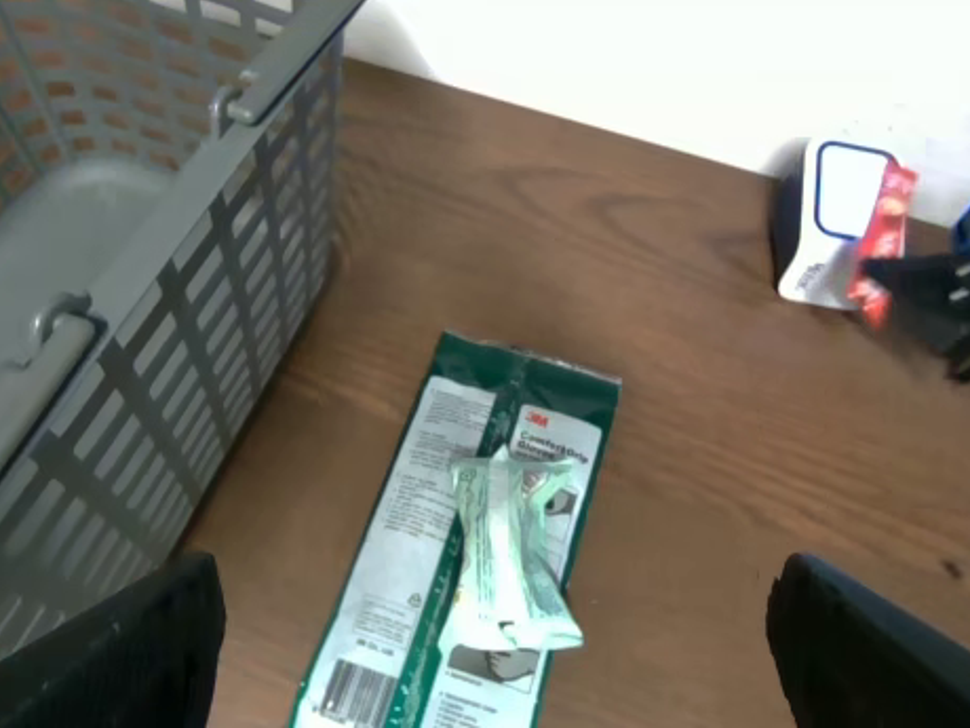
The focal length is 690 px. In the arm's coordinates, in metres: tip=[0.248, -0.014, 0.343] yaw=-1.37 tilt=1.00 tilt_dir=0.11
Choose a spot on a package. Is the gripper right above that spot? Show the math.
Package: at (395, 678)
Going straight down, the gripper lands at: (395, 716)
Gap right in the image ≈ -0.002 m
Gap up in the image ≈ 0.019 m
Image right, in the arm's axes = (cos(yaw), sin(yaw)) = (cos(-1.37), sin(-1.37)) = (0.199, -0.980)
Image up, in the arm's axes = (-sin(yaw), cos(yaw)) = (0.980, 0.199)
Move = gap right * image right + gap up * image up = -0.002 * (0.199, -0.980) + 0.019 * (0.980, 0.199) = (0.018, 0.006) m
Goal = tip + move = (0.248, -0.014) + (0.018, 0.006) = (0.266, -0.008) m
Length of the move = sqrt(0.018^2 + 0.006^2) = 0.019 m
Lined up (within 0.02 m)? 0.019 < 0.02, so yes
